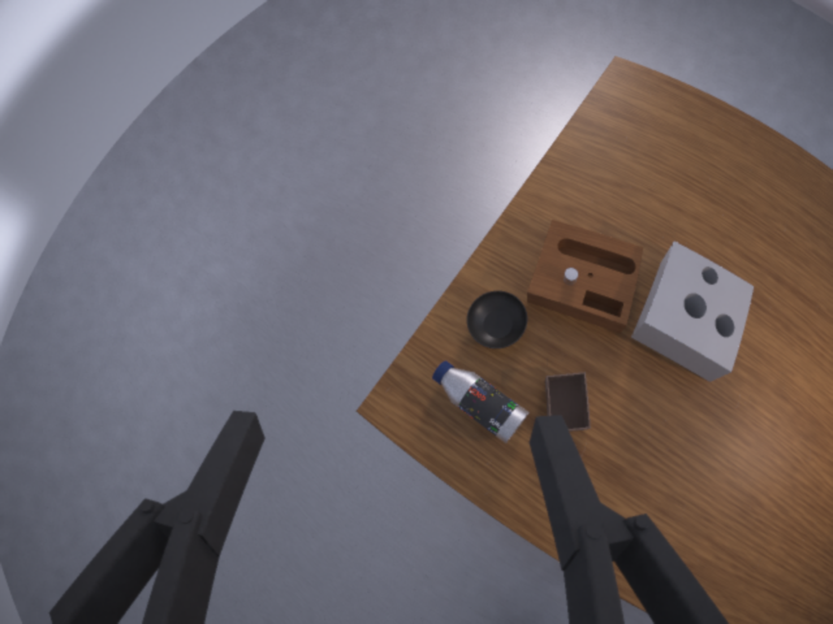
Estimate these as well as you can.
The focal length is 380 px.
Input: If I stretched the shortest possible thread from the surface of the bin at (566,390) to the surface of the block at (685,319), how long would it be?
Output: 0.091 m
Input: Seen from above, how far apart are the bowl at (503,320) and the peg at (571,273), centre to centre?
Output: 0.111 m
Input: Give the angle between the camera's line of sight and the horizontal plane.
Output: 64 deg
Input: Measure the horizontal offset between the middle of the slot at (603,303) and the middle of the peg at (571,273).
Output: 0.055 m
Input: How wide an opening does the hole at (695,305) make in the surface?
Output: 0.035 m
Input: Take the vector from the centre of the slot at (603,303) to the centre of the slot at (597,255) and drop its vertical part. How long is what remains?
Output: 0.070 m
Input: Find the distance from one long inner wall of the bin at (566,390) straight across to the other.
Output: 0.046 m
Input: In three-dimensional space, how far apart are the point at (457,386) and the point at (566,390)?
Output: 0.145 m
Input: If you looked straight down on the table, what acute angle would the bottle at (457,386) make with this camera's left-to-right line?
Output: 40 deg
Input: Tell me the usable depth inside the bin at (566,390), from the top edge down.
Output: 0.030 m
